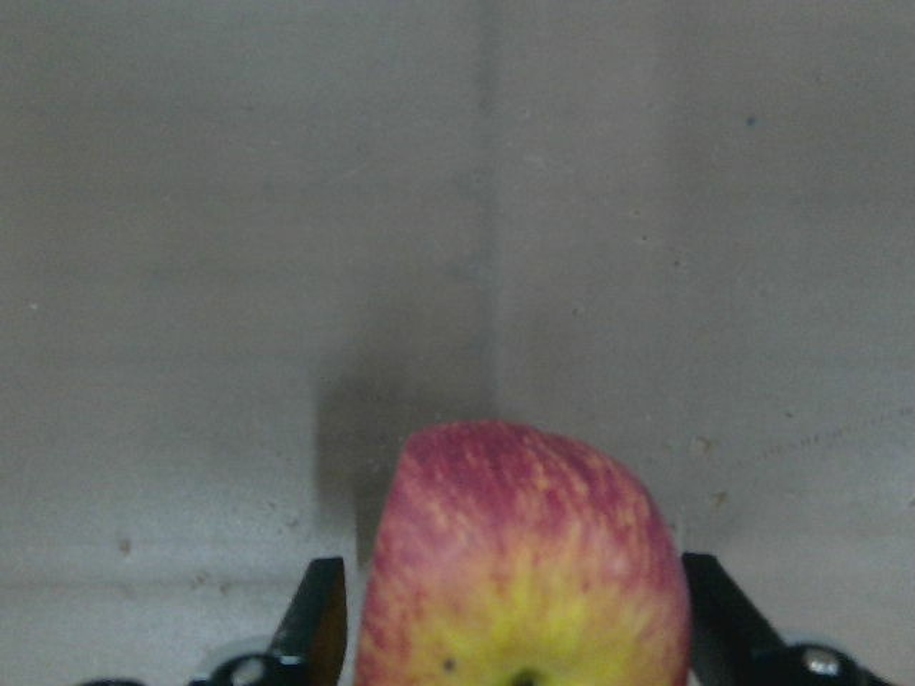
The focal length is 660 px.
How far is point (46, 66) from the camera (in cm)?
15.0
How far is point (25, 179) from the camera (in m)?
0.152
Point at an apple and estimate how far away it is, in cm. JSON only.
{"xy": [529, 570], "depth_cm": 9.8}
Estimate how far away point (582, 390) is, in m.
0.156
